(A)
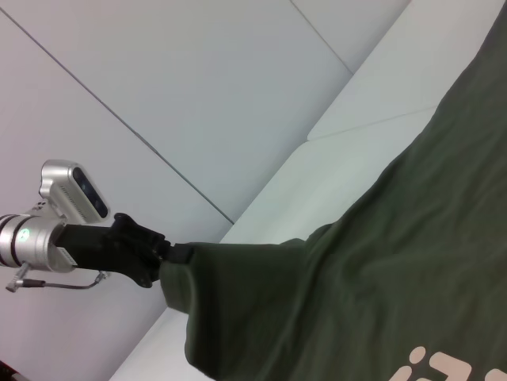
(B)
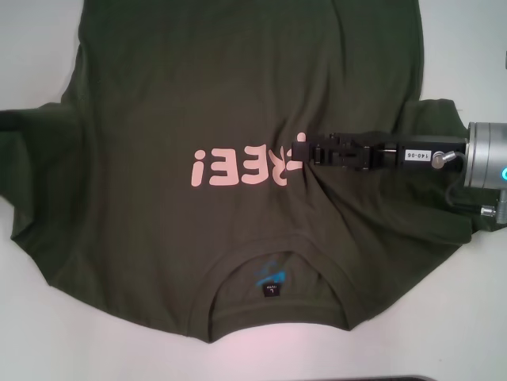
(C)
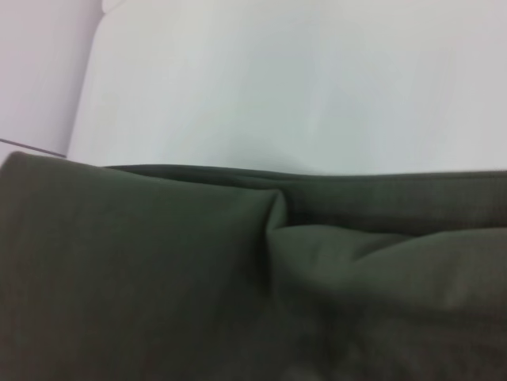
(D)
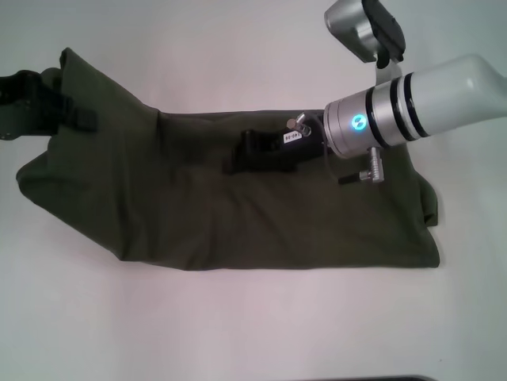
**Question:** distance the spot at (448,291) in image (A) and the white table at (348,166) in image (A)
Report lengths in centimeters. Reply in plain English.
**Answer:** About 32.6 centimeters apart.

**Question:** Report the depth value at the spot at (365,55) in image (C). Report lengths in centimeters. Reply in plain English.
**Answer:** Approximately 27.6 centimeters.

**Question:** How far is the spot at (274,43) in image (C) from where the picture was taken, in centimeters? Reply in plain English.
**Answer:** 34.7 centimeters.

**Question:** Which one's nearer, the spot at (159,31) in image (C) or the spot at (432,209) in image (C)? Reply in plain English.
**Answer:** The spot at (432,209) in image (C) is closer.

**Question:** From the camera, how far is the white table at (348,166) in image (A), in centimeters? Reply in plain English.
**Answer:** It's 65.3 centimeters away.

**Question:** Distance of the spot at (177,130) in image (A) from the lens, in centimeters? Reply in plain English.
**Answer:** Estimated at 84.2 centimeters.

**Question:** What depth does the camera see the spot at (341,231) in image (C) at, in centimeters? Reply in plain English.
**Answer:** The camera is 24.2 centimeters from the spot at (341,231) in image (C).

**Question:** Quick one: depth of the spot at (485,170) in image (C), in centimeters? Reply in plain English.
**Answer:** The camera is 20.3 centimeters from the spot at (485,170) in image (C).

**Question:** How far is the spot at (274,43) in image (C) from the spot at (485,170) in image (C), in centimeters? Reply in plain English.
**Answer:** Around 19.3 centimeters.

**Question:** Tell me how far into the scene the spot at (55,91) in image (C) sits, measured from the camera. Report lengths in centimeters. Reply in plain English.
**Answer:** It's about 67.8 centimeters away.

